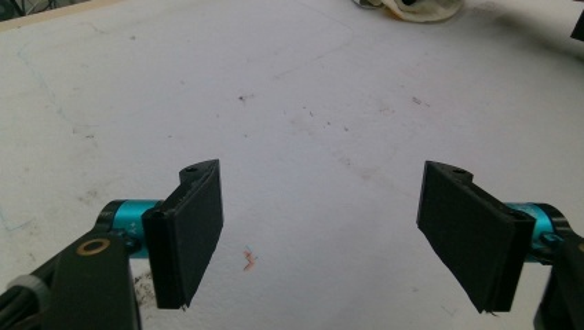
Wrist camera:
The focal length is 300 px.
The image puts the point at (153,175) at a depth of 19.3 cm.
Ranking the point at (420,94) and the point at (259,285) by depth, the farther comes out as the point at (420,94).
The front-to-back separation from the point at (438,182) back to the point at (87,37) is 21.0 cm.
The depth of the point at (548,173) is 20.6 cm.
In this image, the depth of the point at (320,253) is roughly 16.3 cm.
